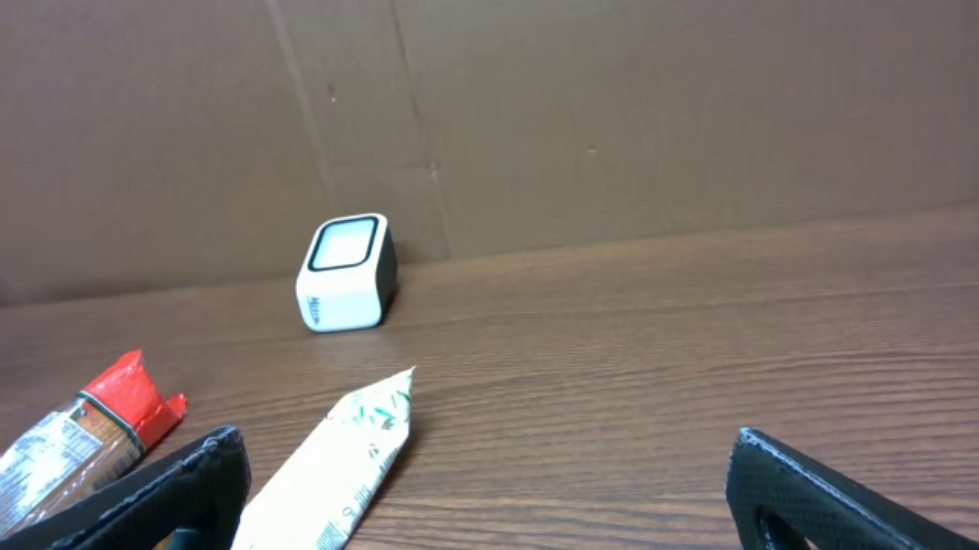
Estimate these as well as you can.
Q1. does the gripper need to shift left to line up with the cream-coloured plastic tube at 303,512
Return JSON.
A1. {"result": true}

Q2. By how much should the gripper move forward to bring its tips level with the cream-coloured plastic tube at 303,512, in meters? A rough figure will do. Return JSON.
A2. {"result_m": 0.13}

